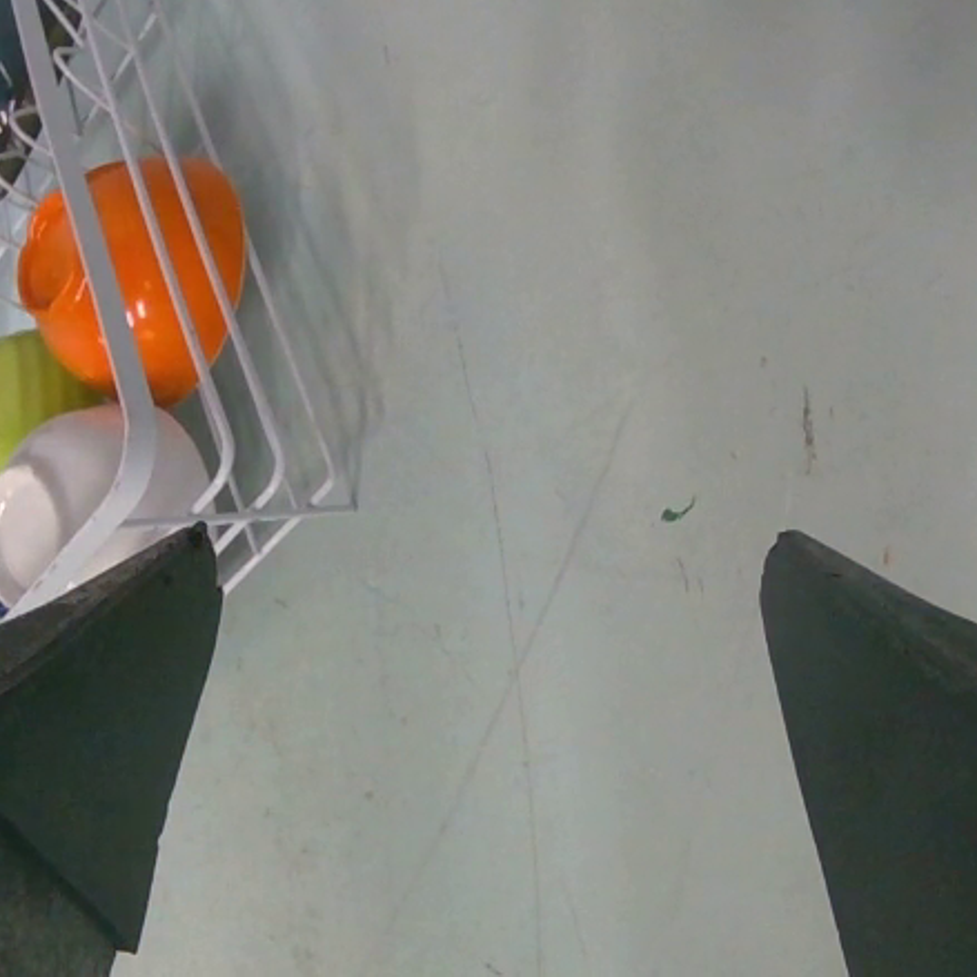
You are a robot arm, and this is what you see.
how far forward must the claw go to be level with the rack @ (81, 196)
Use m. Number only.
Answer:
0.193
Relative to my fingertips, how far to the side is the rack @ (81, 196)? Use m.
Answer:
left by 0.142
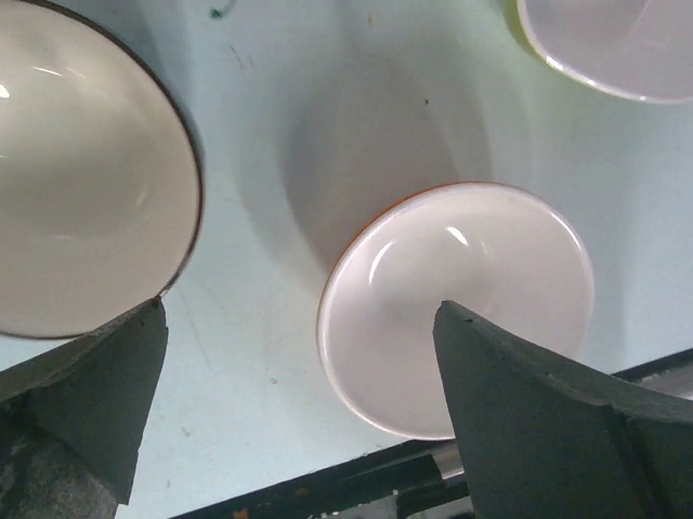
how far forward must the claw go to be level with the cream-inside bowl @ (15, 173)
Use m. Number only.
Answer:
0.075
Relative to my fingertips, how far to the side is the cream-inside bowl @ (15, 173)? Use m.
Answer:
left by 0.124
